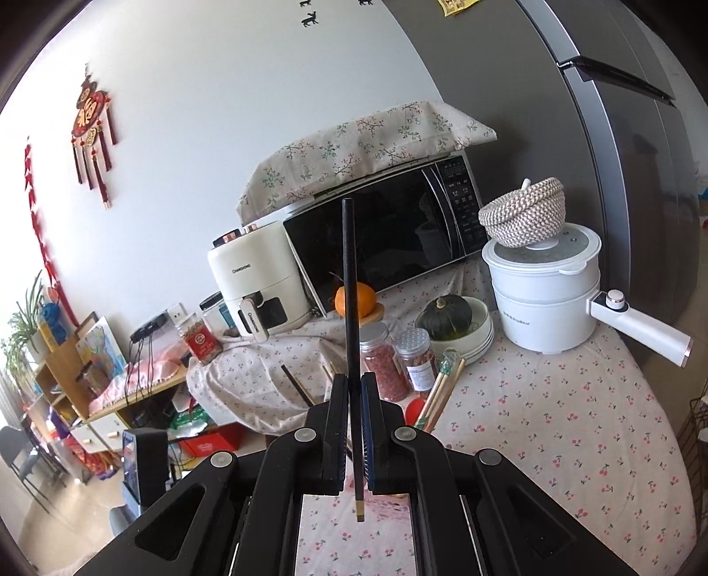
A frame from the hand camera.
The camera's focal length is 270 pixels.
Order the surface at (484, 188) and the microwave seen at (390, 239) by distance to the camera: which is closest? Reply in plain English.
Weighing the surface at (484, 188) against the microwave seen at (390, 239) for camera distance, the nearer is the microwave seen at (390, 239).
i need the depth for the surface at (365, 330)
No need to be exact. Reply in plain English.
The camera sees the surface at (365, 330) at a depth of 45 cm.
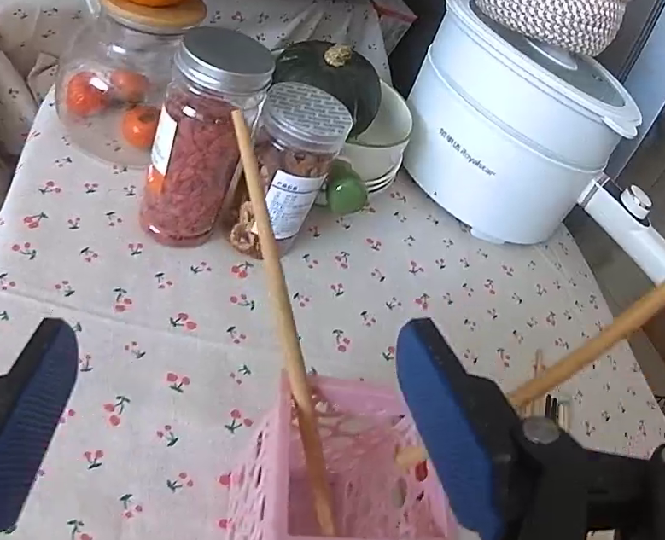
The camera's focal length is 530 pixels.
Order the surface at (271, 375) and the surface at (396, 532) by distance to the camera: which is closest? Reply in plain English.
Weighing the surface at (271, 375) against the surface at (396, 532) for camera distance, the nearer is the surface at (396, 532).
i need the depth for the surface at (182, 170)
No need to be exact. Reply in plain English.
The camera sees the surface at (182, 170) at a depth of 31 cm.
